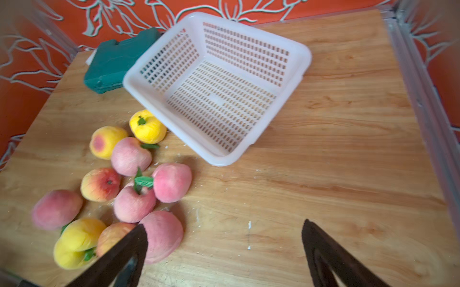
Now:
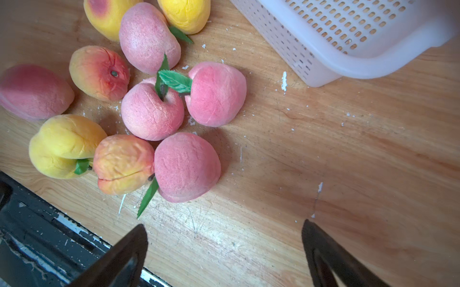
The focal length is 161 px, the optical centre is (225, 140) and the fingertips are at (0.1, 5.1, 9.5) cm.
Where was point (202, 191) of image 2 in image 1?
[169, 249]
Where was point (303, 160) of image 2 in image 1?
[236, 208]
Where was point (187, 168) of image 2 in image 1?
[154, 236]
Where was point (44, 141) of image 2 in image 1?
[65, 242]
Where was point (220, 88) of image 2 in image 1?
[168, 180]
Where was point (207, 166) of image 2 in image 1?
[168, 231]
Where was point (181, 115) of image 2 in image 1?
[153, 199]
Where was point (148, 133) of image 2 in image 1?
[131, 218]
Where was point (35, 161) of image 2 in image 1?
[58, 258]
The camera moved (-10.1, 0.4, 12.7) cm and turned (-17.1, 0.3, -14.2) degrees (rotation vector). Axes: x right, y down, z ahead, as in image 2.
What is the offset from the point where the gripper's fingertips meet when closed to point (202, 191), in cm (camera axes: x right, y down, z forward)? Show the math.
Match in image 1: (169, 249)
Lens distortion: small
Without the rotation = (169, 249) rotated by (17.1, -0.3, 14.2) degrees = (159, 176)
Shift in x = 159 - 202 = -43 px
Pixels from centre = 159 - 225 = -66 px
Depth = (focal length × move right - pixels from centre × move ahead) / shift = (161 × (-10.1) - (-66) × 12.7) / (-43) = (-1626.1 - (-838.2)) / (-43) = -787.9 / (-43) = 18.3 cm
Right of the camera ≈ -2.6 cm
Down from the camera ≈ 5.4 cm
Offset = (right, down, depth) - fingertips = (-2.6, 5.4, 18.3) - (0.1, 5.1, 9.5) = (-2.7, 0.3, 8.8) cm
If I closed now, would that point be between the fingertips? no
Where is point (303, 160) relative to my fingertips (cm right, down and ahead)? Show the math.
Match in image 1: (236, 208)
Lens distortion: small
Without the rotation = (236, 208) rotated by (17.1, -0.3, 14.2) degrees = (224, 157)
Shift in x = 224 - 303 = -79 px
Pixels from centre = 224 - 225 = -1 px
Depth = (focal length × move right - pixels from centre × move ahead) / shift = (161 × (-10.1) - (-1) × 12.7) / (-79) = (-1626.1 - (-12.7)) / (-79) = -1613.4 / (-79) = 20.4 cm
Right of the camera ≈ 10.0 cm
Down from the camera ≈ 2.4 cm
Offset = (right, down, depth) - fingertips = (10.0, 2.4, 20.4) - (0.1, 5.1, 9.5) = (9.9, -2.7, 10.9) cm
If I closed now, would that point be between the fingertips? no
